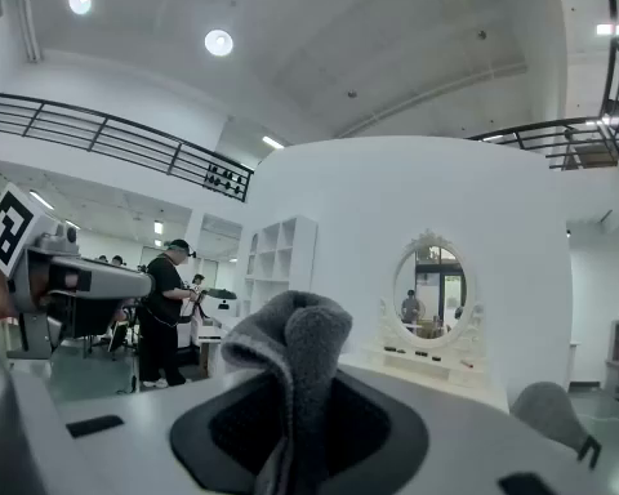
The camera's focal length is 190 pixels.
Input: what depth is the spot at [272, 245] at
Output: 217.9 centimetres
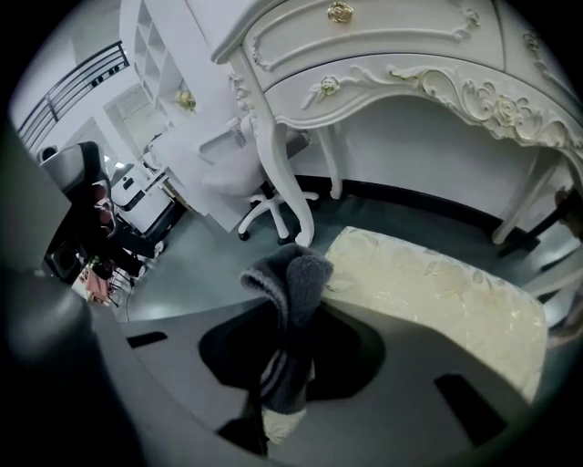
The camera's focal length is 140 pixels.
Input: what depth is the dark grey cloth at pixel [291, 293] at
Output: 8.5 centimetres
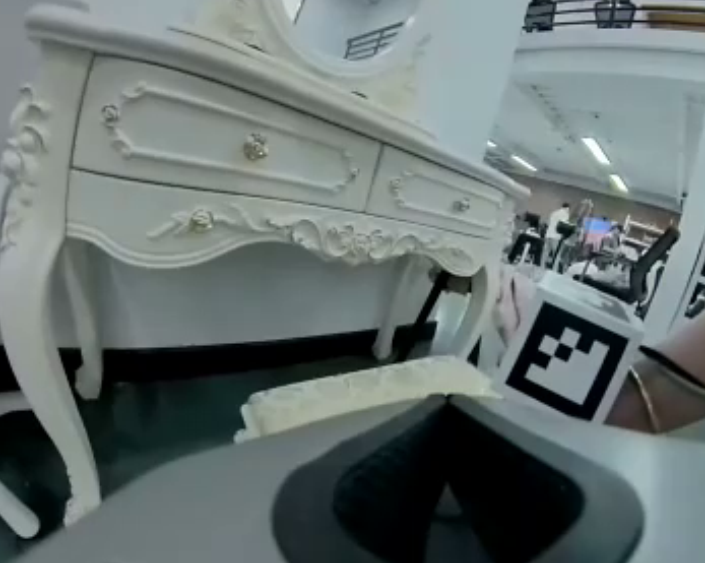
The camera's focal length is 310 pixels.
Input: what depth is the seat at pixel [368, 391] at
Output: 36.9 centimetres
